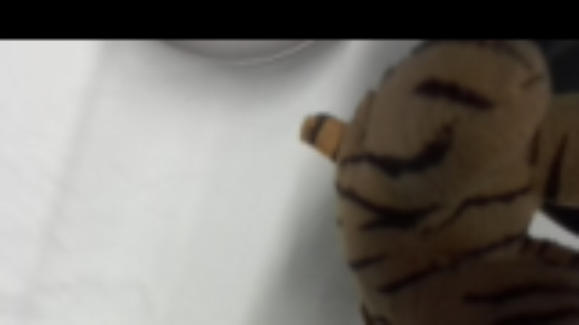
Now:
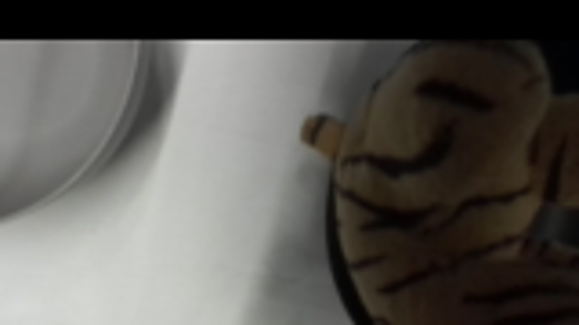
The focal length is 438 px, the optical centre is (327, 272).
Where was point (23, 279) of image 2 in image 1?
[226, 138]
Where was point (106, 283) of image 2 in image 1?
[291, 148]
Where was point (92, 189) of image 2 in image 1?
[291, 68]
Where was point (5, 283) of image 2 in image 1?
[212, 140]
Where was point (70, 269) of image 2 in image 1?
[264, 133]
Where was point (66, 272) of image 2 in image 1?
[261, 135]
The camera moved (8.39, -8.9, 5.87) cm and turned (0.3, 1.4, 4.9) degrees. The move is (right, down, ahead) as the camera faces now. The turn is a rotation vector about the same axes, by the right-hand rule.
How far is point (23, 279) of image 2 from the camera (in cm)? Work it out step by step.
Match in image 1: (226, 138)
Lens distortion: small
With the camera's turn undone = (226, 138) rotated by (-0.3, -1.4, -4.9) degrees = (204, 149)
Shift in x = 204 - 23 = 181 px
Pixels from centre = 204 - 327 = -123 px
Depth = (focal length * move right - pixels from centre * move ahead) / shift = (438 * 8.39 - (-123) * 5.87) / 181 = (3674.82 - (-722.01)) / 181 = 4396.83 / 181 = 24.3 cm
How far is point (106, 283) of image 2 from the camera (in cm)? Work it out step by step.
Match in image 1: (291, 148)
Lens distortion: small
With the camera's turn undone = (291, 148) rotated by (-0.3, -1.4, -4.9) degrees = (270, 154)
Shift in x = 270 - 106 = 164 px
Pixels from centre = 270 - 327 = -57 px
Depth = (focal length * move right - pixels from centre * move ahead) / shift = (438 * 8.39 - (-57) * 5.87) / 164 = (3674.82 - (-334.59)) / 164 = 4009.41 / 164 = 24.4 cm
